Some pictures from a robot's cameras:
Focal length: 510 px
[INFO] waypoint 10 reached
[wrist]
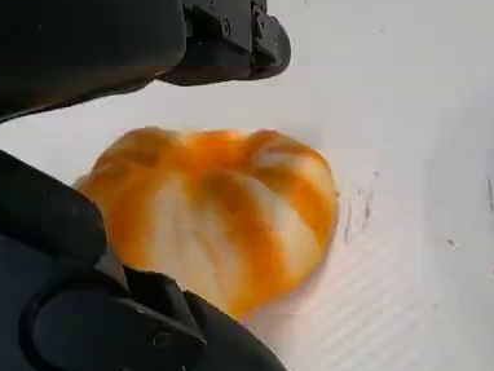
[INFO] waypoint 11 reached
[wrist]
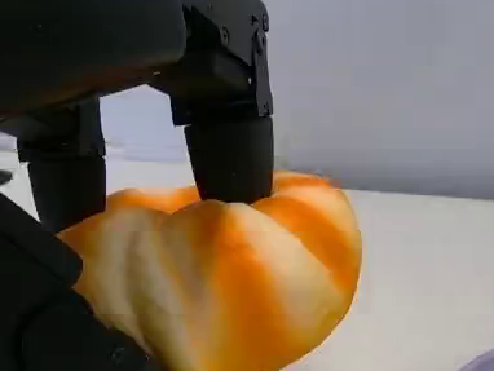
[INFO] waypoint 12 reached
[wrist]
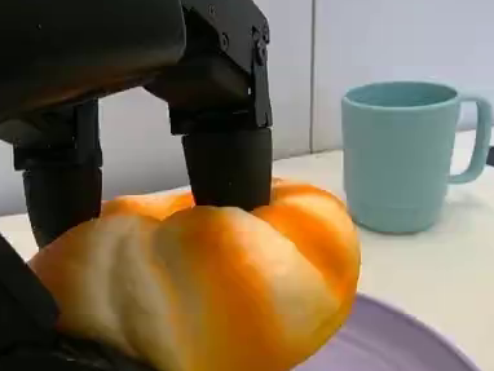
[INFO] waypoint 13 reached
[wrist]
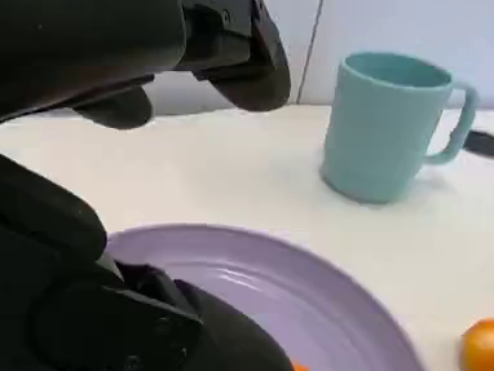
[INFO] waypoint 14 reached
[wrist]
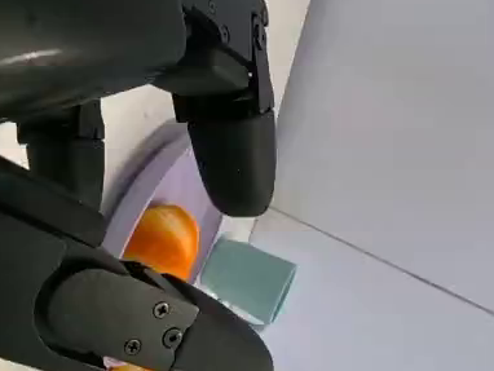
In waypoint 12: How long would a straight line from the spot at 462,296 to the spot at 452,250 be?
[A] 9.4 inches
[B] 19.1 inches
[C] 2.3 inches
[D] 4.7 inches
C
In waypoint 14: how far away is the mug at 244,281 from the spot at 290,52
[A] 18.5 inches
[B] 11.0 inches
B
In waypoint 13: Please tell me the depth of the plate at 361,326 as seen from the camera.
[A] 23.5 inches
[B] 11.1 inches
B
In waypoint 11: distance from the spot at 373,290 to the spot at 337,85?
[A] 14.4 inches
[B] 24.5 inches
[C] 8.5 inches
C
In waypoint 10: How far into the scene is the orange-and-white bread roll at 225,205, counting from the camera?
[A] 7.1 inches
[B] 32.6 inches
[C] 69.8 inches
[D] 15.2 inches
A
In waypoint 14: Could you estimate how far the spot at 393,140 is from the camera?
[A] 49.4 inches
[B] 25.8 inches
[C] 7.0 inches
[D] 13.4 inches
B
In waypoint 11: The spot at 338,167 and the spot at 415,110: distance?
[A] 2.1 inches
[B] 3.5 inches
B
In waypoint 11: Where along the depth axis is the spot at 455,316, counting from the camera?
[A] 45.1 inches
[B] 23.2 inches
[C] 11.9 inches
C
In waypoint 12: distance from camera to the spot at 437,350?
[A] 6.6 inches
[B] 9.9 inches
B
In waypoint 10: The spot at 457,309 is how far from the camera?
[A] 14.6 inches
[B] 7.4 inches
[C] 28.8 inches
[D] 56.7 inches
B
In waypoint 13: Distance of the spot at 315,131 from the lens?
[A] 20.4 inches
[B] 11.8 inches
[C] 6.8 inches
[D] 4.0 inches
A
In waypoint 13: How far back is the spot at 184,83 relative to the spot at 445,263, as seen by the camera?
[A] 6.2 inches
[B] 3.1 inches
A
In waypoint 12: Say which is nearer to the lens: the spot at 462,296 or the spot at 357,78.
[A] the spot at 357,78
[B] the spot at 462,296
B
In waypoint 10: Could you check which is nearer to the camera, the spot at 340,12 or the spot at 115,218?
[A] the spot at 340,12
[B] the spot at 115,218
B
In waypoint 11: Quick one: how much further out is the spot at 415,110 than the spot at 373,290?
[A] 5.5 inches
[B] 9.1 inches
A
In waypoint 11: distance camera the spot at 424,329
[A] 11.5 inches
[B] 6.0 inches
A
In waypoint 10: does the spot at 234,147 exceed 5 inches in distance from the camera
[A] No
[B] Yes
B
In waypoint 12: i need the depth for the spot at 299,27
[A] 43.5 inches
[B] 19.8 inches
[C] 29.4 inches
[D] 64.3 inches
B
